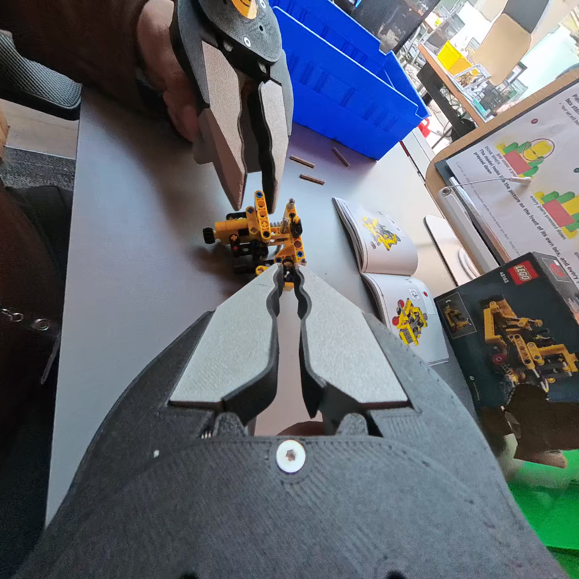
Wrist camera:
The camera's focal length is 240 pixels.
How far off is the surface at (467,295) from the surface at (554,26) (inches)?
255.9
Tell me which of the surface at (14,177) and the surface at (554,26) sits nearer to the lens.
surface at (14,177)
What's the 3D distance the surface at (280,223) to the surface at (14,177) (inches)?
46.6
